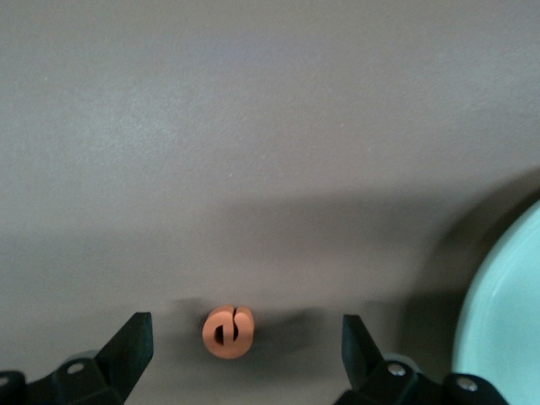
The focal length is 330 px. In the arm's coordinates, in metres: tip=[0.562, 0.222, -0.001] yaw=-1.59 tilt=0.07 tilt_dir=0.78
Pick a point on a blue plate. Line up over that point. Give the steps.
Blue plate: pixel (498, 337)
Where the gripper would land: (250, 321)
Error right in the image ≈ 0.121 m
Error up in the image ≈ -0.007 m
Image right, in the arm's axes = (cos(yaw), sin(yaw)) = (cos(-1.59), sin(-1.59)) = (-0.019, -1.000)
Image up, in the arm's axes = (-sin(yaw), cos(yaw)) = (1.000, -0.019)
Move = error right × image right + error up × image up = 0.121 × (-0.019, -1.000) + (-0.007) × (1.000, -0.019) = (-0.009, -0.121) m
Goal = tip + move = (0.562, 0.222) + (-0.009, -0.121) = (0.553, 0.101) m
Distance to move = √((-0.009)² + (-0.121)²) = 0.121 m
Lined up before the move (within 0.02 m)? 0.121 ≥ 0.02, so no
